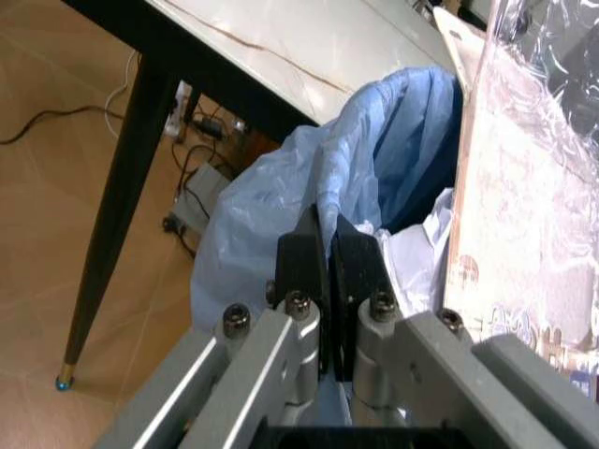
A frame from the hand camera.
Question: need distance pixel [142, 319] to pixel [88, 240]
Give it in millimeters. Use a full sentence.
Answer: The real-world distance between pixel [142, 319] and pixel [88, 240] is approximately 240 millimetres.

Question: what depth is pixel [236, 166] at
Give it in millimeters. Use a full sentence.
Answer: From where the picture was taken, pixel [236, 166] is about 1300 millimetres away.

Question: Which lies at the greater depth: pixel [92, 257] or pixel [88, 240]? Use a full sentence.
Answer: Seen from the camera, of pixel [92, 257] and pixel [88, 240] the further one is pixel [88, 240].

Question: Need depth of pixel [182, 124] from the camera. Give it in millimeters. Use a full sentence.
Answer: The camera's distance to pixel [182, 124] comes out to 1192 millimetres.

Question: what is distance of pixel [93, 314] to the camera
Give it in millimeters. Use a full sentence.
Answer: The camera's distance to pixel [93, 314] comes out to 575 millimetres.

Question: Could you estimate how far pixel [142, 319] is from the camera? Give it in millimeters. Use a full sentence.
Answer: Pixel [142, 319] sits 860 millimetres from the camera.

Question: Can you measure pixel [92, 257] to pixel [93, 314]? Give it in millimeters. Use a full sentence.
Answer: The actual distance between pixel [92, 257] and pixel [93, 314] is close to 139 millimetres.

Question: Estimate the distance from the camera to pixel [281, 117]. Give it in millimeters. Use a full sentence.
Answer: In camera coordinates, pixel [281, 117] has a depth of 281 millimetres.

